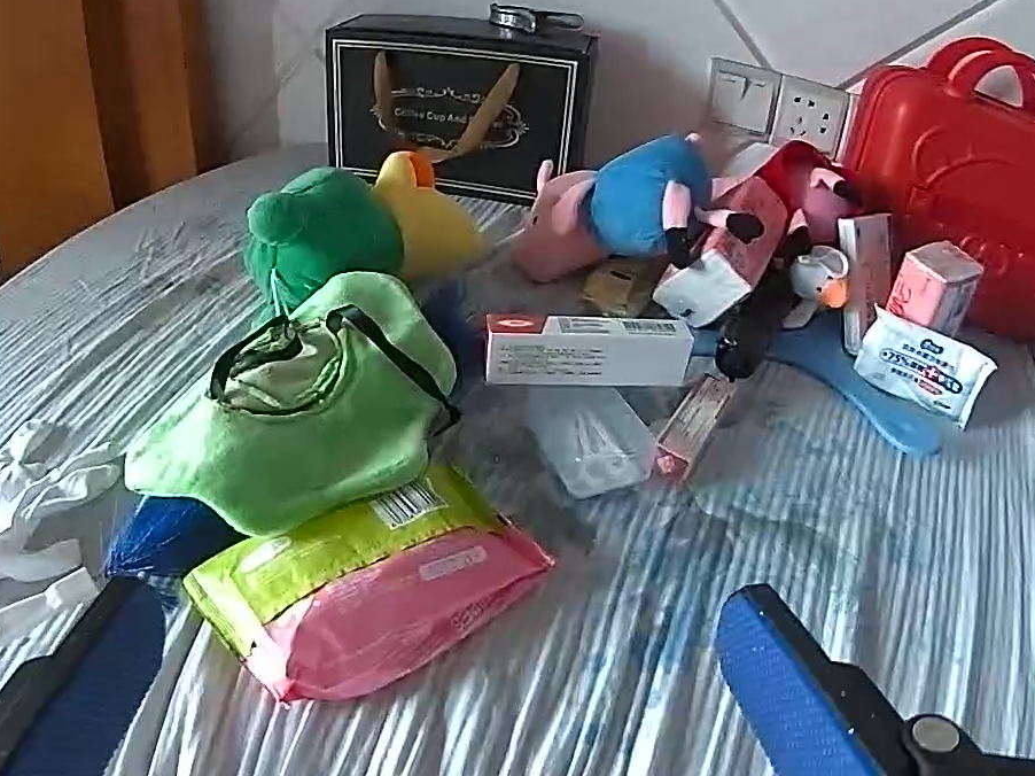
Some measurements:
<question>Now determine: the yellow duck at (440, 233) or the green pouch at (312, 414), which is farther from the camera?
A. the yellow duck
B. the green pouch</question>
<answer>A</answer>
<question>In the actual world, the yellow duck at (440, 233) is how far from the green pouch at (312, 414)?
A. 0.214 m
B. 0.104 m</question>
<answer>A</answer>
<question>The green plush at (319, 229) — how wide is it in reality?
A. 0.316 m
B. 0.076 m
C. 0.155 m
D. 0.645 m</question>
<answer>B</answer>
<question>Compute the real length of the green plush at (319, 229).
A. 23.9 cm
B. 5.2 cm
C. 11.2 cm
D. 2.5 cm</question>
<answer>C</answer>
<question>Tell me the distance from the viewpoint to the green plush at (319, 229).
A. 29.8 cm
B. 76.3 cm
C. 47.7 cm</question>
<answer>C</answer>
